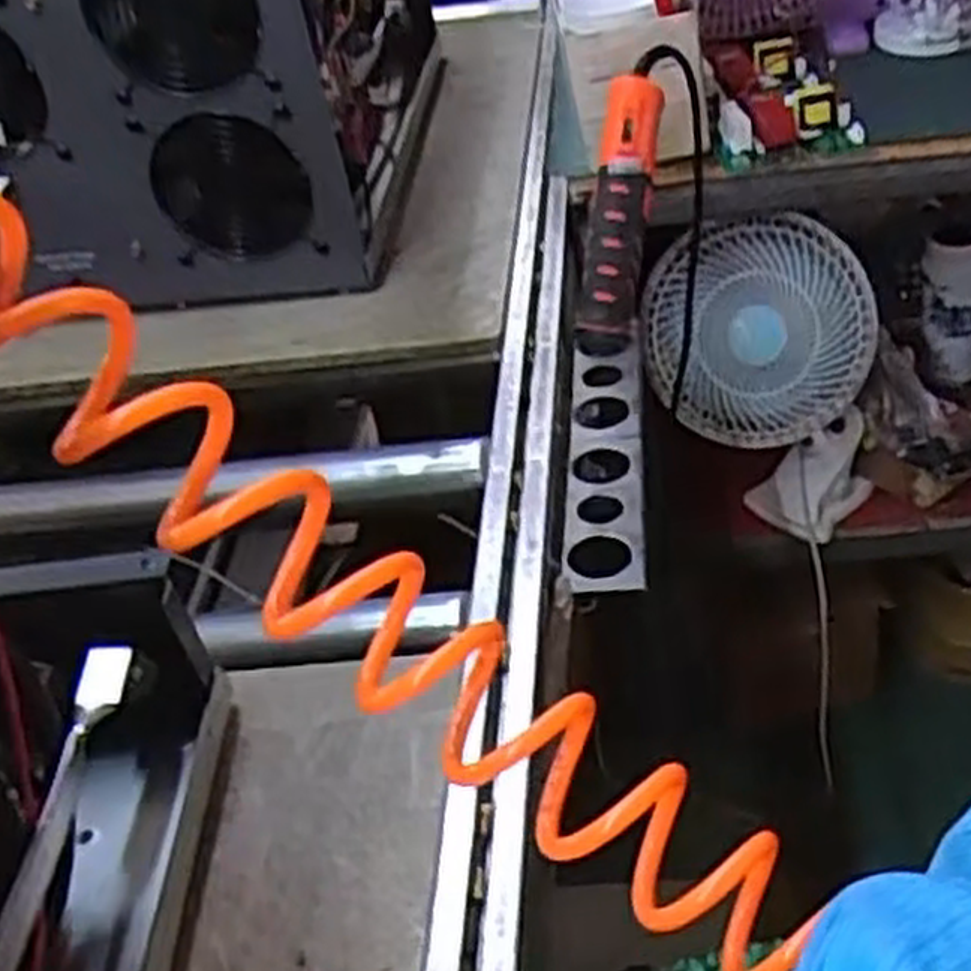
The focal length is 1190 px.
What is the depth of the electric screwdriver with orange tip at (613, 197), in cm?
87.4
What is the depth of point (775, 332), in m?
1.078
